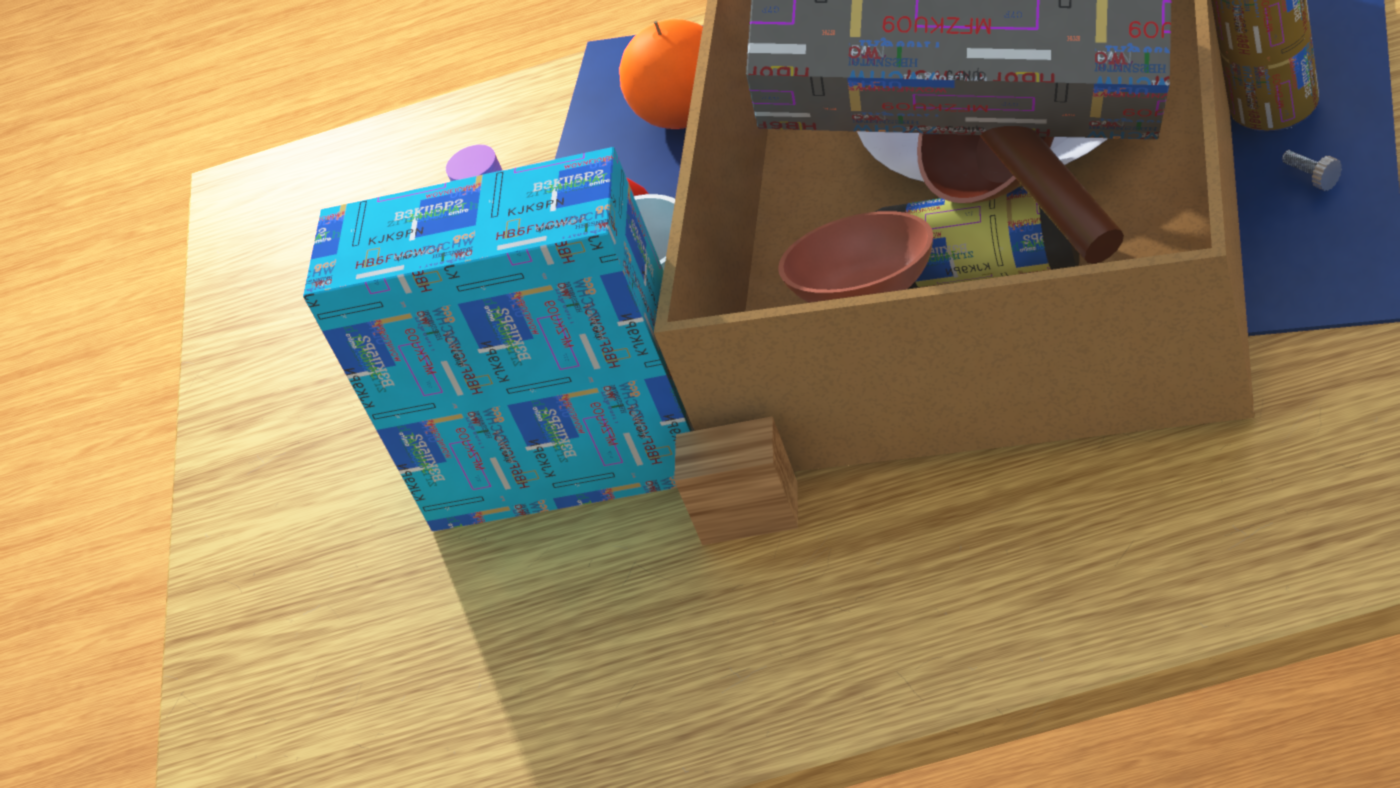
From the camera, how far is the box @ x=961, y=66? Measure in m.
1.3 metres.
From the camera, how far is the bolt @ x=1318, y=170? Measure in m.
1.4 metres.
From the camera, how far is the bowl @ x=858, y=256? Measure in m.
1.4 metres.
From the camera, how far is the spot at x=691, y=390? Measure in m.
1.3 metres.
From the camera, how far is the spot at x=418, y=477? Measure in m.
1.4 metres.
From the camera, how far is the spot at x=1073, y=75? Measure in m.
1.3 metres.
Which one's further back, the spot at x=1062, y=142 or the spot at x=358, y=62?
The spot at x=358, y=62.
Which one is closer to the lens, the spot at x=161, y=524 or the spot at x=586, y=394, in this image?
The spot at x=586, y=394.
